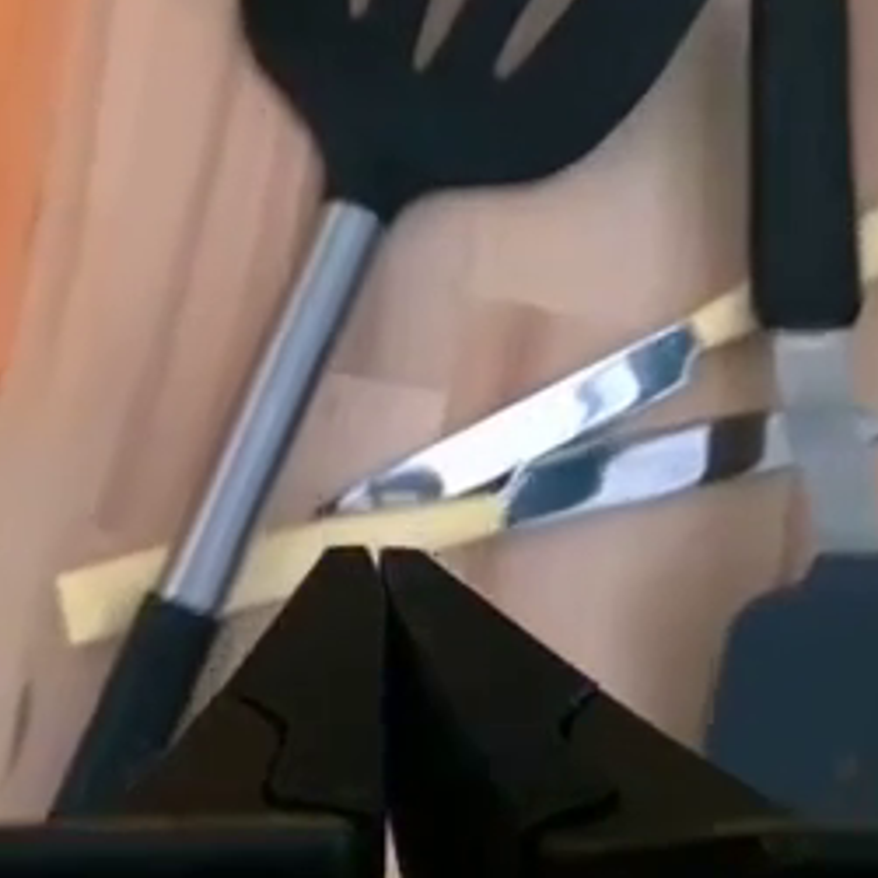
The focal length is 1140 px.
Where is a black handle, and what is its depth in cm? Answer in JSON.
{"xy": [806, 264], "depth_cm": 27.5}
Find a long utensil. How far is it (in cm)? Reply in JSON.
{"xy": [851, 715], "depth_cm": 25.8}
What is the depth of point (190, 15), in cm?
30.0
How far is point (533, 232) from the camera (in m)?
0.299
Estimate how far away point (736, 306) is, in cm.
29.4
